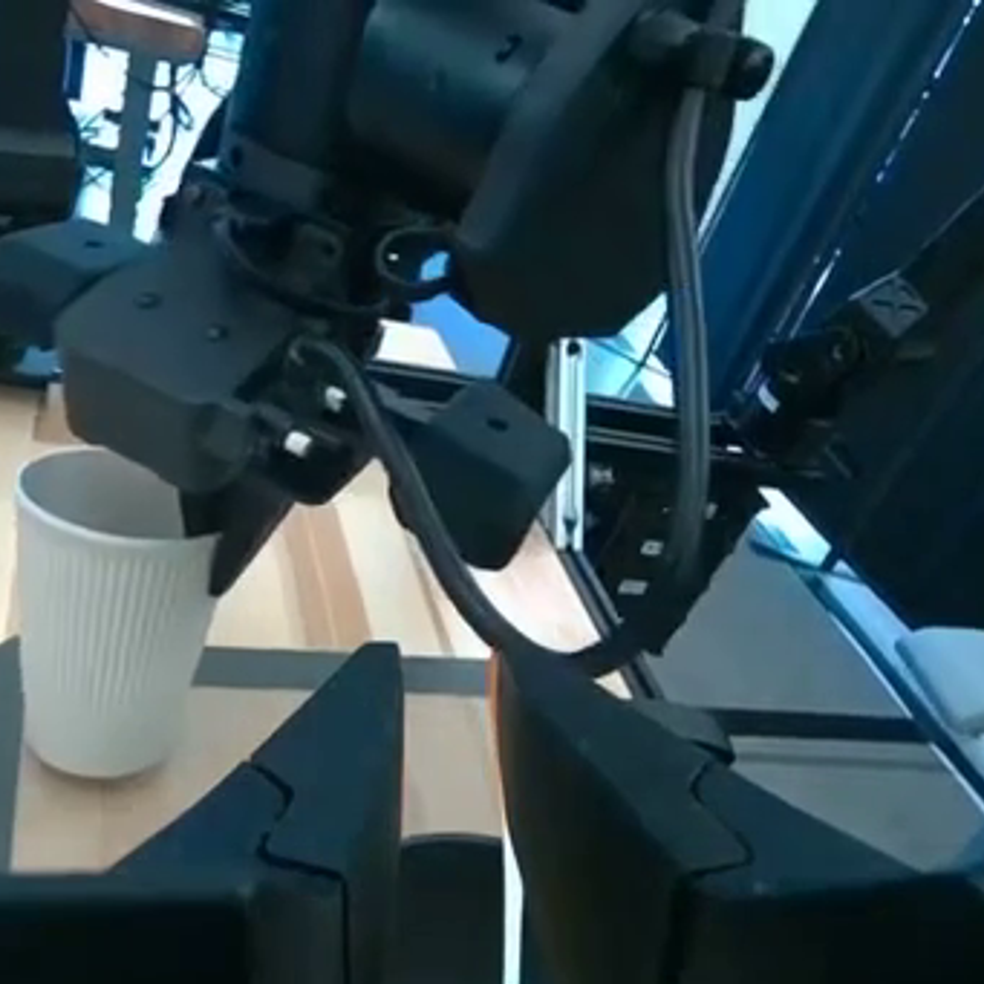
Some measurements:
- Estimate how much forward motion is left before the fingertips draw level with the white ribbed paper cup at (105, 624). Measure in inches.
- 7.6 in
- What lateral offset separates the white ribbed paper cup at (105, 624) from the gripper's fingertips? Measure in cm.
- 10.2 cm left
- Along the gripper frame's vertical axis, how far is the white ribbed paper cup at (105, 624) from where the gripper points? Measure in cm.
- 8.5 cm down
